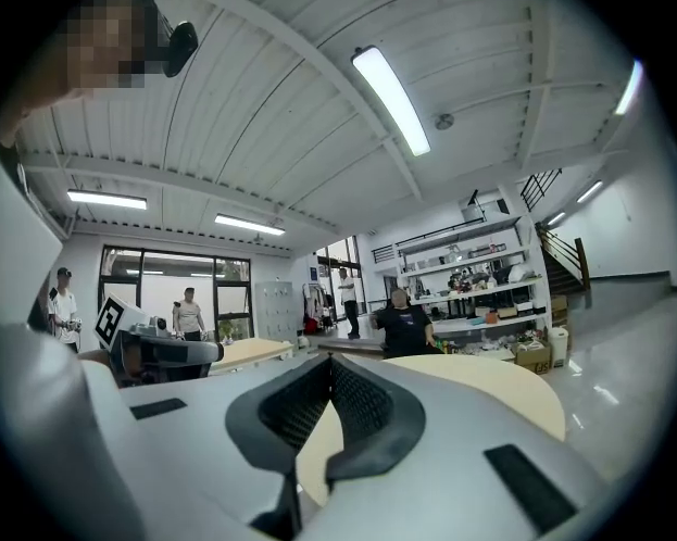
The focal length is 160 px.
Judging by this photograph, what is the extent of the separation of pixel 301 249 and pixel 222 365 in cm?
387.9

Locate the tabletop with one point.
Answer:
(500, 384)

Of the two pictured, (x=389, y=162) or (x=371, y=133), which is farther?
(x=389, y=162)

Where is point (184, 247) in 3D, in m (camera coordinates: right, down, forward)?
(-3.448, -0.549, 2.818)

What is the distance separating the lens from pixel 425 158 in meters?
1.895

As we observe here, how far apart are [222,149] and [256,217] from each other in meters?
1.583

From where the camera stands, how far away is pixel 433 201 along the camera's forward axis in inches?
102.63

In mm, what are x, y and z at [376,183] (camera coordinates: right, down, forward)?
(607, -1385, 2402)

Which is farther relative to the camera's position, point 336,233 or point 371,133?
point 336,233

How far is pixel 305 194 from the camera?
8.044 ft

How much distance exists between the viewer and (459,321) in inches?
83.57

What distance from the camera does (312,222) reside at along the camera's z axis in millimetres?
3147

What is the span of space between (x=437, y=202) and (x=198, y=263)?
5205 millimetres

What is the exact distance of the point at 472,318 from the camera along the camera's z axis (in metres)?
1.894

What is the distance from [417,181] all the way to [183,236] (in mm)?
4652

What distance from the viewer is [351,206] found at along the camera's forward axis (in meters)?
3.027

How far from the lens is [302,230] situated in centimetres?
373.3

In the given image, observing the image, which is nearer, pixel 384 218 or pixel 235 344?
pixel 235 344
